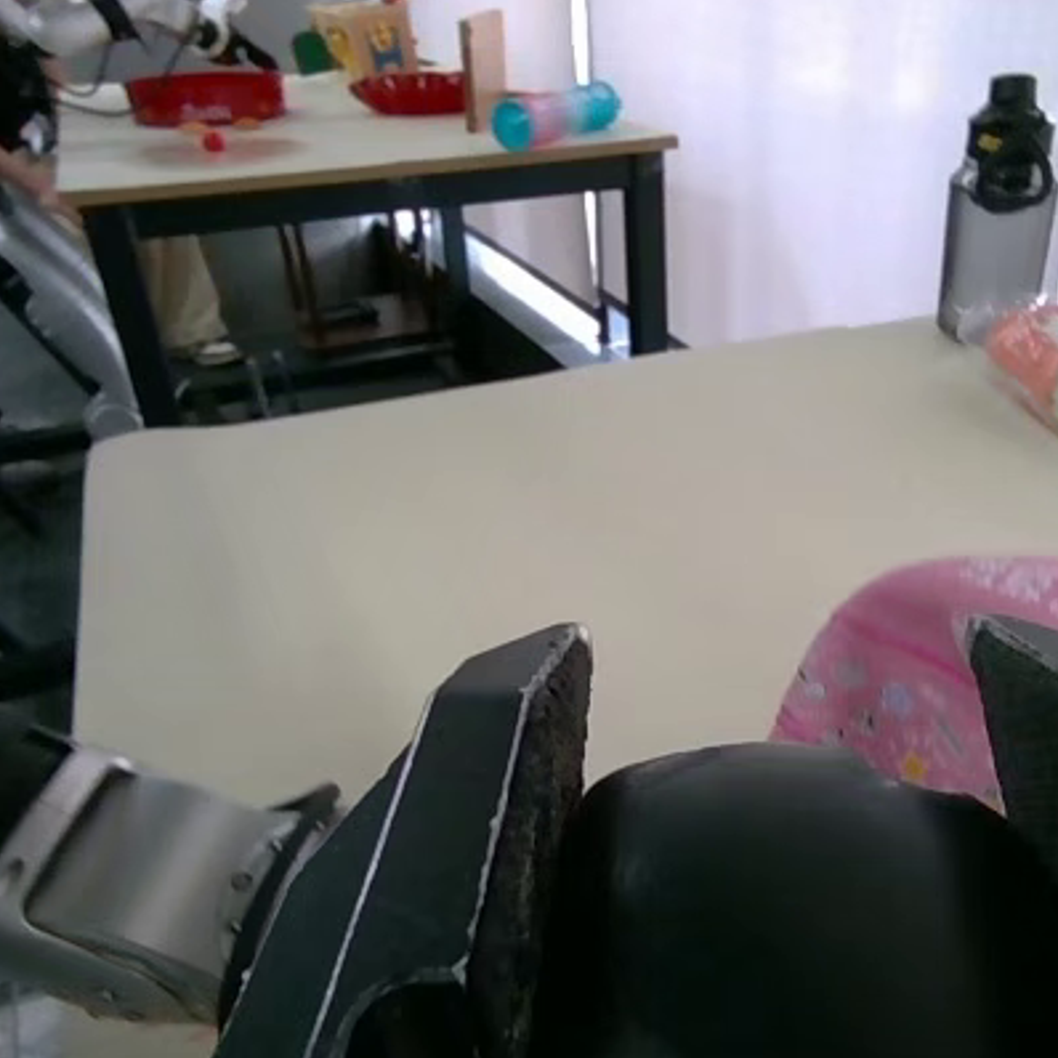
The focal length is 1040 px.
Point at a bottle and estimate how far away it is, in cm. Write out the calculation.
Position in the image: (1000, 224)
Edges: (991, 310), (1014, 75)
Size in the image = sqrt((1014 - 991)^2 + (310 - 75)^2) = 236 px
Physical size: about 18.5 cm
Distance from the camera = focal length * physical size / size in the image = 1040 * 18.5 / 236 = 81.5 cm
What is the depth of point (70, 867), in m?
0.28
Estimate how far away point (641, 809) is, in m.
0.08
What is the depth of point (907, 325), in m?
0.95
